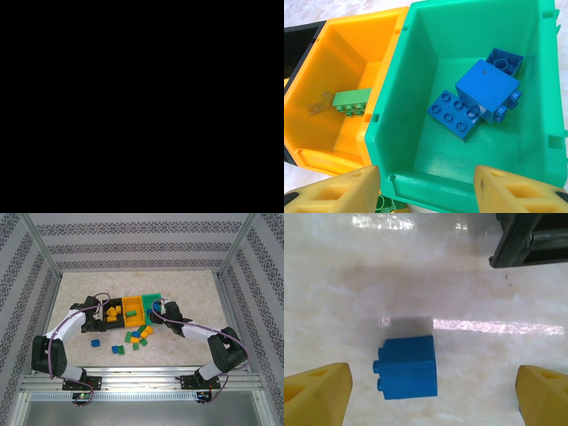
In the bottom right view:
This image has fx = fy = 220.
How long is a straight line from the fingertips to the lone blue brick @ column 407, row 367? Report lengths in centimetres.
5.4

